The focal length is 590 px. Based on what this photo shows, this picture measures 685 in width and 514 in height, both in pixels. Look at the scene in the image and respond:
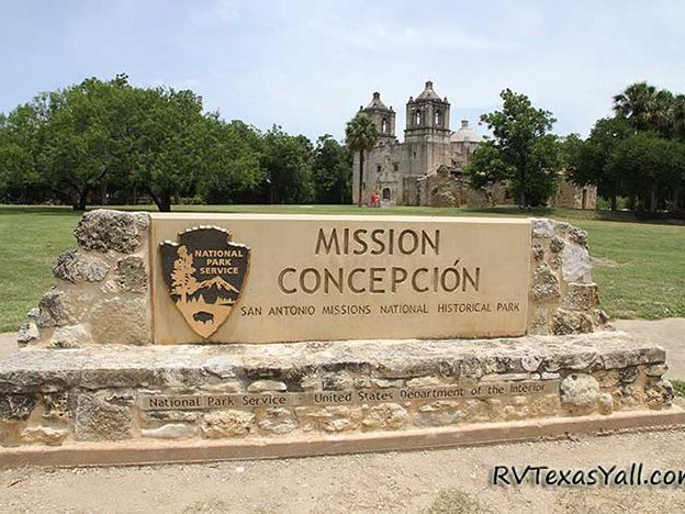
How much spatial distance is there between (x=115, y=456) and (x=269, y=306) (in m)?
1.51

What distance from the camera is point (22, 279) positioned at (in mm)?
11176

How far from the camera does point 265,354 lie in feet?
14.3

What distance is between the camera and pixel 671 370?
623 centimetres

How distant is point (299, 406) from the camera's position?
4174 mm

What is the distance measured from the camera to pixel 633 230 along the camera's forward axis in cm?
2745

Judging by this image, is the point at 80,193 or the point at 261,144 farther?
the point at 261,144

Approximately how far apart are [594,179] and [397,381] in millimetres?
42499

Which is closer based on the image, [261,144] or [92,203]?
[92,203]

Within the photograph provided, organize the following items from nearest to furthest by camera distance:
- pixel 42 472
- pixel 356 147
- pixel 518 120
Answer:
pixel 42 472 < pixel 518 120 < pixel 356 147

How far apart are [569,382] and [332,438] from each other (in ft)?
6.25

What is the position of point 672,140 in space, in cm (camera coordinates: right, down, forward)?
(2169, -769, 3862)

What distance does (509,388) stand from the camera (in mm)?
4476

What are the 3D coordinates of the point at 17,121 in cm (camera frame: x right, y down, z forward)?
(-1968, -820, 3530)

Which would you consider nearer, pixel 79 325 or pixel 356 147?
pixel 79 325

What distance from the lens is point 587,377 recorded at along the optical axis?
4613 mm

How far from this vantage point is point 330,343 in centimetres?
468

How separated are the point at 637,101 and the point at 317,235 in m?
45.5

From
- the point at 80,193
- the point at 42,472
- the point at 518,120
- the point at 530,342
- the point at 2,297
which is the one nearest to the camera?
the point at 42,472

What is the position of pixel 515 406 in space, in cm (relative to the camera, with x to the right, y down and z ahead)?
(133, 115, 450)

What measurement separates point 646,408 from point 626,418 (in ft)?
0.80

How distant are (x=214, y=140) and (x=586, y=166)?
2612 centimetres

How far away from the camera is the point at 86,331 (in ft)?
14.4
